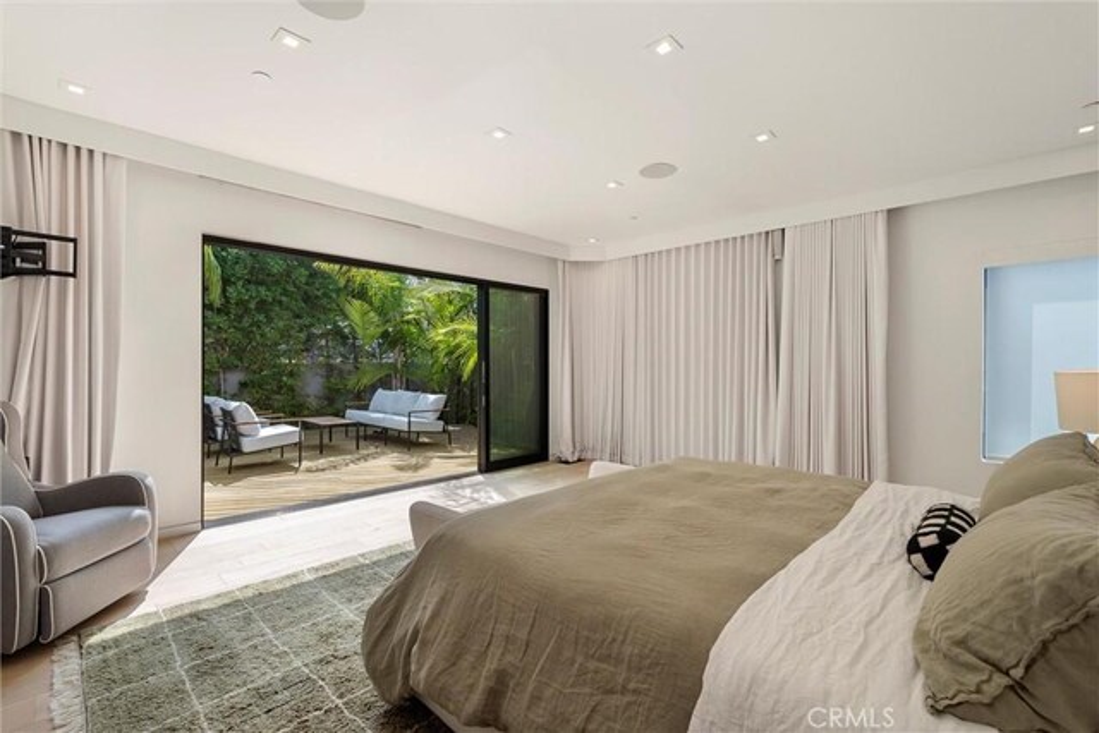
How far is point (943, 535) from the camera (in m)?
1.392
